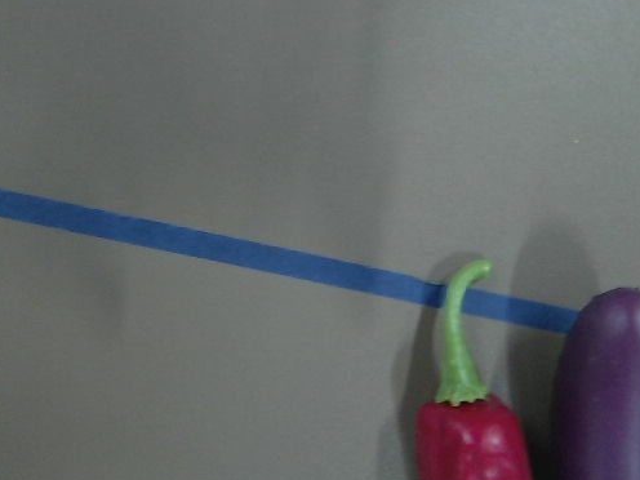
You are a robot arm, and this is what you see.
Say how far the spot at x=481, y=400 is from the spot at x=83, y=336. Report lengths in m. Reply in plain English.
Answer: I'd say 0.146 m.
Camera distance of the spot at x=316, y=414 in m? Reply in plain English.
Answer: I'd say 0.230 m.
How far off is the spot at x=83, y=336 from whoever took this picture in m? Reply in plain English.
Answer: About 0.222 m from the camera.
Checking: how far is the spot at x=377, y=320 from my camera right now in m? Reply in plain English.
Answer: It's about 0.229 m away.
Distance from the spot at x=387, y=321 to the spot at x=377, y=320 in m? Reply in plain English.
Answer: The distance is about 0.004 m.
Please give distance of the spot at x=92, y=435 from the spot at x=365, y=3. Report lengths in m. Reply in plain English.
Answer: Around 0.191 m.
